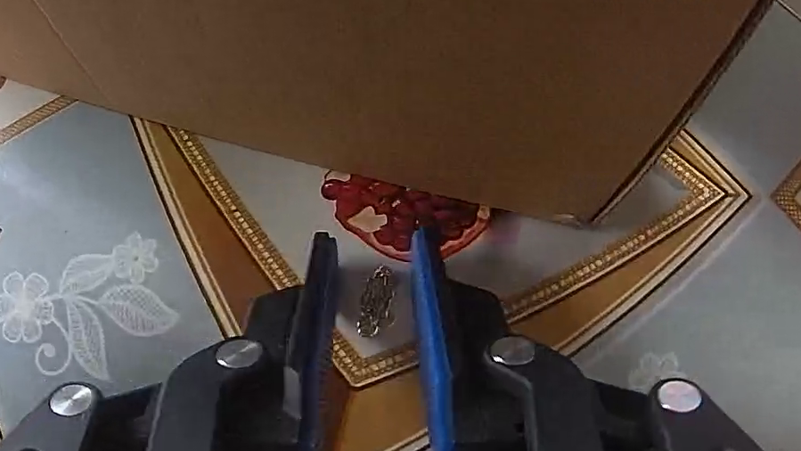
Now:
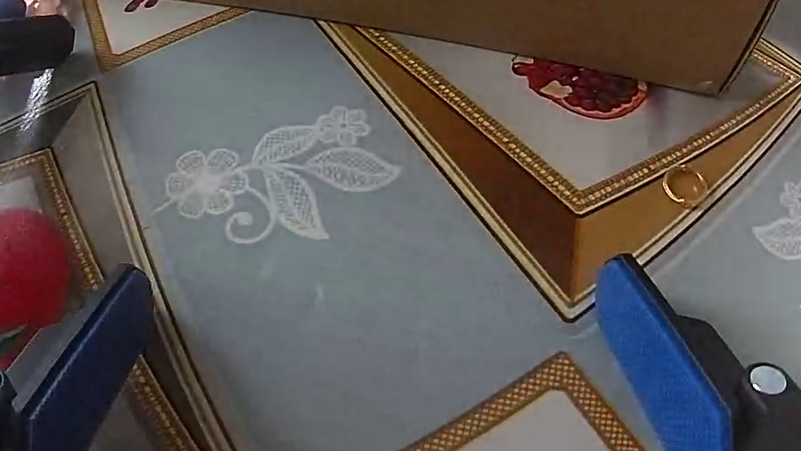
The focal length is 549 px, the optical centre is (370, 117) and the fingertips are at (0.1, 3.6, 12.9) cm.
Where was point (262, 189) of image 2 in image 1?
[64, 321]
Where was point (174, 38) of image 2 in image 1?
[13, 132]
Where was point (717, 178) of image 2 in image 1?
[553, 344]
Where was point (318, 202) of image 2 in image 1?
[106, 342]
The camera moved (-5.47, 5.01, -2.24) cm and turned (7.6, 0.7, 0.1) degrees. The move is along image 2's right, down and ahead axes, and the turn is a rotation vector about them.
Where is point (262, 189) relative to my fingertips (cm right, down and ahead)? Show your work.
In image 1: (64, 321)
Lens distortion: too large to triangulate
Depth ≈ 13.3 cm
Right of the camera = (x − centre x) × depth ÷ focal length = (262 − 370) × 13.3 ÷ 549 = -2.6 cm
Down from the camera = (y − centre y) × depth ÷ focal length = (189 − 117) × 13.3 ÷ 549 = 1.7 cm
From the fingertips = (right, down, depth) − fingertips = (-2.6, 1.7, 13.3) − (0.1, 3.6, 12.9) = (-2.7, -1.9, 0.4) cm
Between the fingers? maybe
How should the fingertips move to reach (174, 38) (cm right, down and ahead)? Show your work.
In image 1: (13, 132)
Lens distortion: too large to triangulate
Depth ≈ 17.1 cm
Right of the camera ≈ -6.4 cm
Down from the camera ≈ -2.6 cm
From the fingertips = (right, down, depth) − fingertips = (-6.4, -2.6, 17.1) − (0.1, 3.6, 12.9) = (-6.5, -6.2, 4.2) cm
Between the fingers? no
